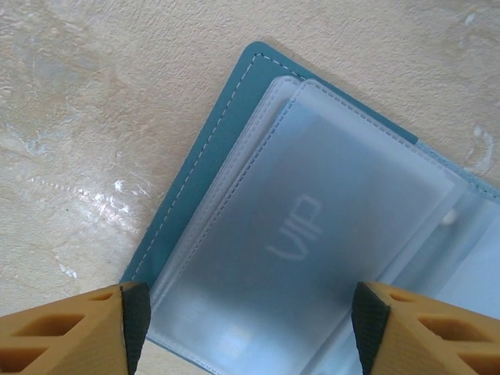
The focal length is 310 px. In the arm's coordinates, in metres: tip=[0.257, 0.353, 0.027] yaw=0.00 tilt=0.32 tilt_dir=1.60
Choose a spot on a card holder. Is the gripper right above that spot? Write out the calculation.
Card holder: pixel (195, 164)
Spot straight below the gripper: (250, 289)
Error right in the picture ≈ -0.017 m
Error up in the picture ≈ 0.039 m
Picture right, in the arm's axes = (cos(yaw), sin(yaw)) = (cos(0.00), sin(0.00)) = (1.000, 0.000)
Picture up, in the arm's axes = (-sin(yaw), cos(yaw)) = (0.000, 1.000)
Move = error right × picture right + error up × picture up = -0.017 × (1.000, 0.000) + 0.039 × (0.000, 1.000) = (-0.017, 0.039) m
Goal = tip + move = (0.257, 0.353) + (-0.017, 0.039) = (0.240, 0.392) m
Length of the move = √((-0.017)² + 0.039²) = 0.043 m
Lined up (within 0.02 m)? 0.043 ≥ 0.02, so no
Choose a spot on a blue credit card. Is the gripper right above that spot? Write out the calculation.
Blue credit card: pixel (312, 250)
Spot straight below the gripper: (250, 289)
Error right in the picture ≈ 0.020 m
Error up in the picture ≈ 0.013 m
Picture right, in the arm's axes = (cos(yaw), sin(yaw)) = (cos(0.00), sin(0.00)) = (1.000, 0.000)
Picture up, in the arm's axes = (-sin(yaw), cos(yaw)) = (0.000, 1.000)
Move = error right × picture right + error up × picture up = 0.020 × (1.000, 0.000) + 0.013 × (0.000, 1.000) = (0.020, 0.013) m
Goal = tip + move = (0.257, 0.353) + (0.020, 0.013) = (0.277, 0.366) m
Length of the move = √(0.020² + 0.013²) = 0.024 m
Lined up (within 0.02 m)? 0.024 ≥ 0.02, so no
